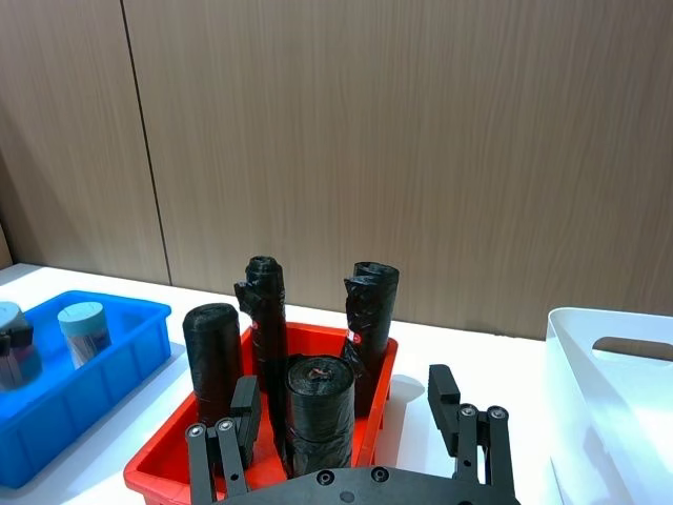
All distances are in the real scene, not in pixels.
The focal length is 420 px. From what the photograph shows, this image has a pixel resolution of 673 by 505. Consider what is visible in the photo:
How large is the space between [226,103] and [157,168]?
0.575ft

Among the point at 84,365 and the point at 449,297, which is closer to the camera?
the point at 84,365

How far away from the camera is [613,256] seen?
1.758 feet

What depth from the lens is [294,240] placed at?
0.66 metres

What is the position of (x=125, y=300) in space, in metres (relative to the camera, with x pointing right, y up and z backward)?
(-0.283, -0.064, -0.559)

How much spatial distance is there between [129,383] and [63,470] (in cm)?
11.3

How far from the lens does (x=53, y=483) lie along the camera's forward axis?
1.247ft

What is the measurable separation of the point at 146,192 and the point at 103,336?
292 millimetres

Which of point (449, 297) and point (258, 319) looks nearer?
point (258, 319)

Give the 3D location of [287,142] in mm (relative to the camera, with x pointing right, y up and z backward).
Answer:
(-69, 163, -610)

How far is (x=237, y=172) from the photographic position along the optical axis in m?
0.65

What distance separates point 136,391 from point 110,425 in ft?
0.18

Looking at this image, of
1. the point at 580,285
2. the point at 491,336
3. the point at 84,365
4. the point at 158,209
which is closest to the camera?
the point at 84,365

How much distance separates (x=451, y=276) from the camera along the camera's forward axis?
60.8cm

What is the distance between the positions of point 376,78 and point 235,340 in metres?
0.39

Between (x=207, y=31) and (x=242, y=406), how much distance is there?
0.60 meters

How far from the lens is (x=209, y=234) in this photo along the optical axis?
0.70 meters

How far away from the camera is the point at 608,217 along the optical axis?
52.2cm

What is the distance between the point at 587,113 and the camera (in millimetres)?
489

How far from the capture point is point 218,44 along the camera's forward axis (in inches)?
23.26

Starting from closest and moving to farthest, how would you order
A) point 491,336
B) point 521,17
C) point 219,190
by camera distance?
1. point 521,17
2. point 491,336
3. point 219,190

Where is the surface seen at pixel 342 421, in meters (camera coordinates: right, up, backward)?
(0.005, -0.108, -0.265)

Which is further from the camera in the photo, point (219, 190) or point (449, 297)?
point (219, 190)
